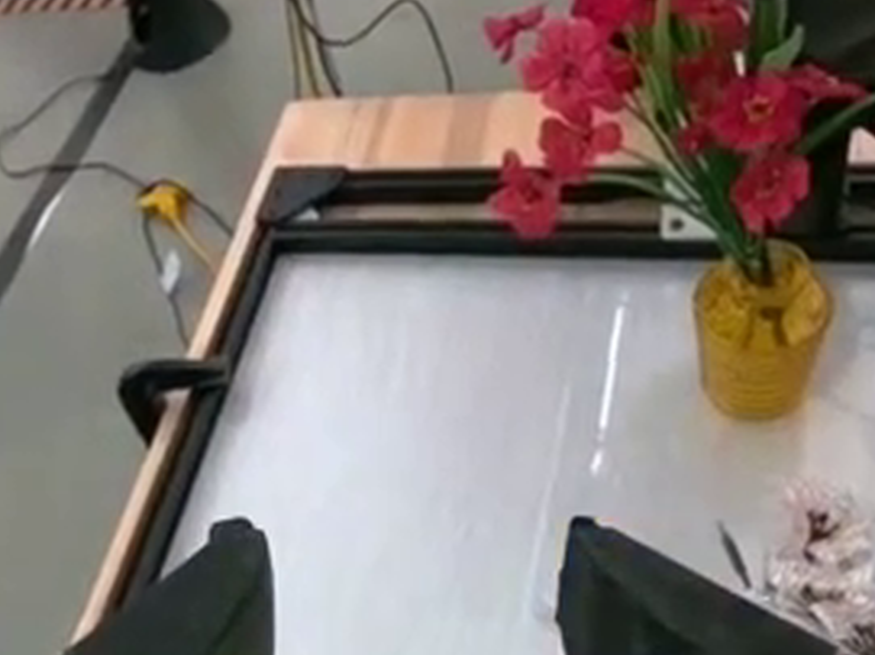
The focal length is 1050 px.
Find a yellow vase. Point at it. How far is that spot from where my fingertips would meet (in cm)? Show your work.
Where the fingertips would meet: at (422, 566), depth ≈ 11.0 cm
Yellow vase: at (763, 324), depth ≈ 55.9 cm
Ahead = object depth - fingertip depth = 55.9 - 11.0 = 44.9 cm
Right of the fingertips ≈ 22.4 cm
Down from the fingertips ≈ -5.1 cm
Distance = √(ahead² + right² + down²) = √(44.9² + 22.4² + (-5.1)²) = 50.4 cm
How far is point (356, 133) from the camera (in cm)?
85.2
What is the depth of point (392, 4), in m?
2.492
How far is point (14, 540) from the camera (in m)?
1.801
